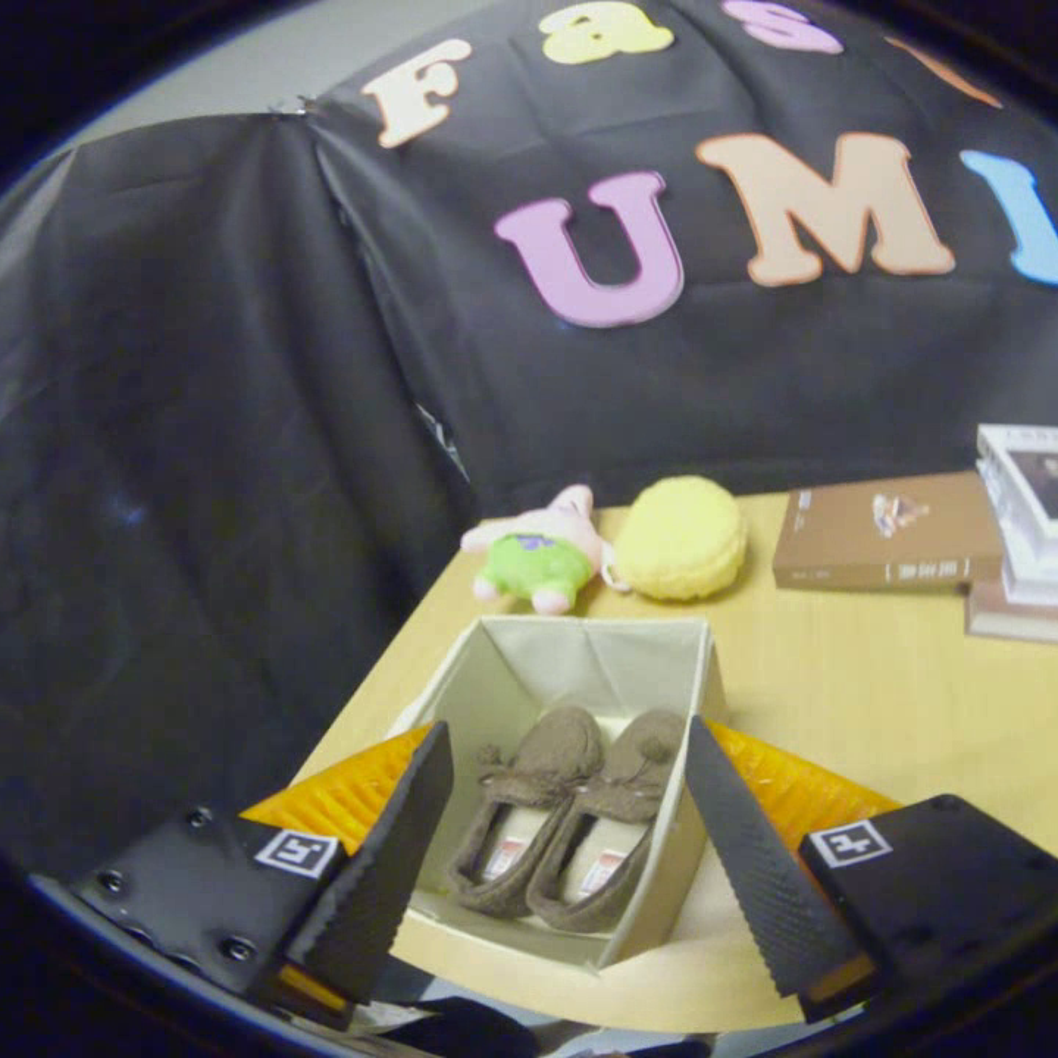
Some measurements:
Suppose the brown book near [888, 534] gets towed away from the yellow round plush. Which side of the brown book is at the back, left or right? left
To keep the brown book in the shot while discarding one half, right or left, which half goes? left
